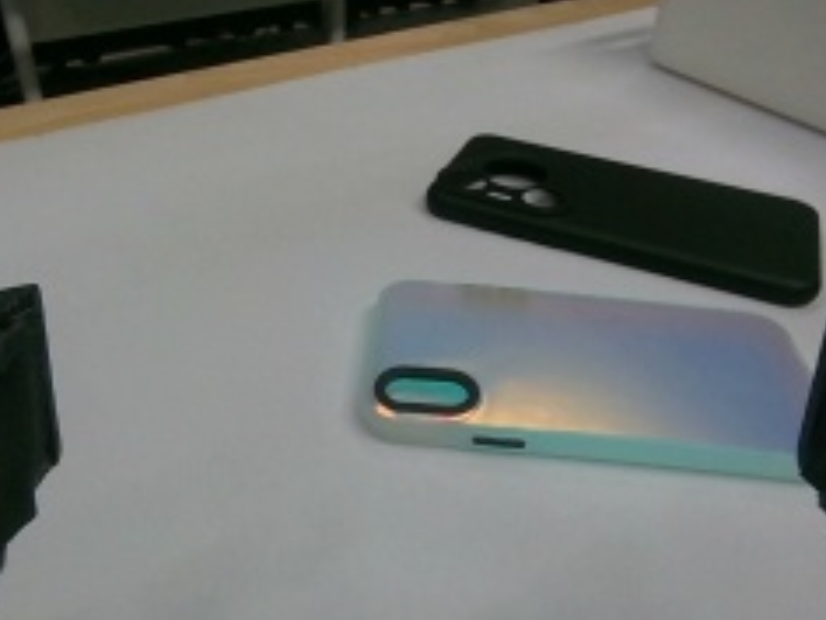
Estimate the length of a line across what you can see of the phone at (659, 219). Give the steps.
True size ≈ 16.0 cm
Edge pixels: (445, 166), (815, 259)
Size in the image = √((815 − 445)² + (259 − 166)²) = 382 px
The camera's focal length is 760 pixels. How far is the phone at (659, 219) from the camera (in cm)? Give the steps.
Depth = focal length × true size / size in the image = 760 × 16.0 / 382 = 31.8 cm
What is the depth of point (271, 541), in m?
0.207
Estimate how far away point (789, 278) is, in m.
0.295
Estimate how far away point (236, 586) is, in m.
0.196
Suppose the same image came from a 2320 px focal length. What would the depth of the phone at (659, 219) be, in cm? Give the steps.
Depth = focal length × true size / size in the image = 2320 × 16.0 / 382 = 97.2 cm
